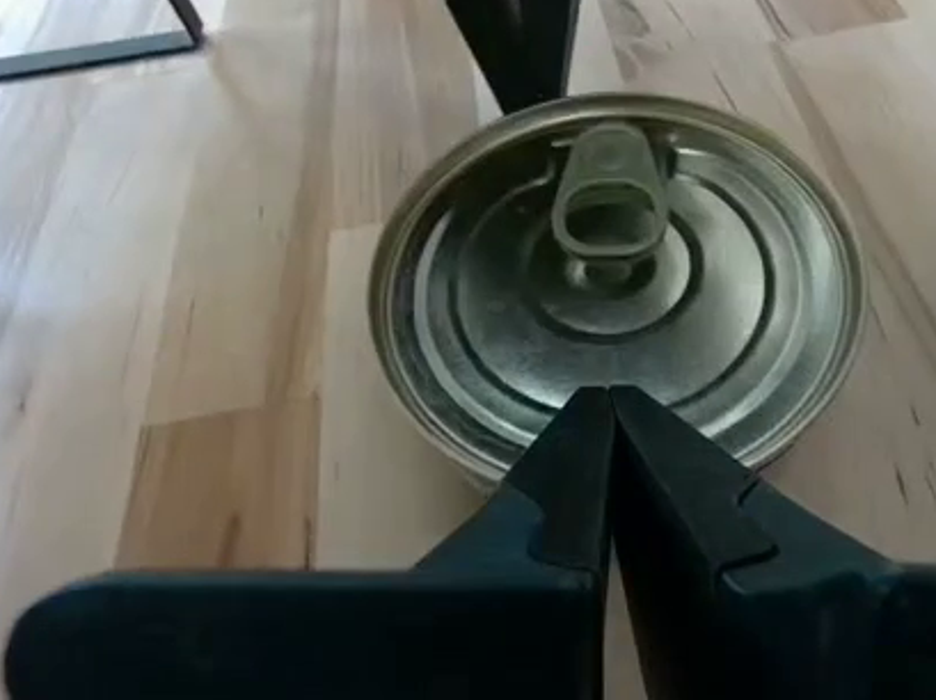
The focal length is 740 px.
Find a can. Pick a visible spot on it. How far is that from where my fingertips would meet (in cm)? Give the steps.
Where the fingertips would meet: pixel (615, 424), depth ≈ 11.0 cm
Can: pixel (616, 250), depth ≈ 12.1 cm
Ahead = object depth − fingertip depth = 12.1 − 11.0 = 1.1 cm
Right of the fingertips ≈ 0.1 cm
Down from the fingertips ≈ -2.6 cm
Straight-line distance = √(ahead² + right² + down²) = √(1.1² + 0.1² + (-2.6)²) = 2.8 cm
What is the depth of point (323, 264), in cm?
19.4
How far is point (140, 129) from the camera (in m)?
0.235
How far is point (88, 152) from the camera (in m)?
0.232
